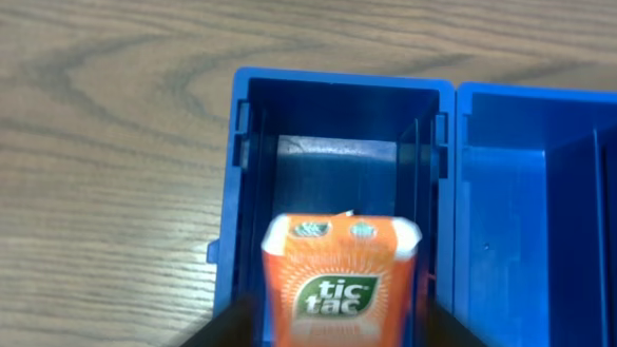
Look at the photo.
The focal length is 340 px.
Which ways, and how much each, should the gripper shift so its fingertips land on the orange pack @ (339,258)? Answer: I'd say 0.002 meters to the right, 0.026 meters up and 0.008 meters back.
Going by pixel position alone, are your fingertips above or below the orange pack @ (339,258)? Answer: The fingertips appear below the orange pack @ (339,258) in the photo.
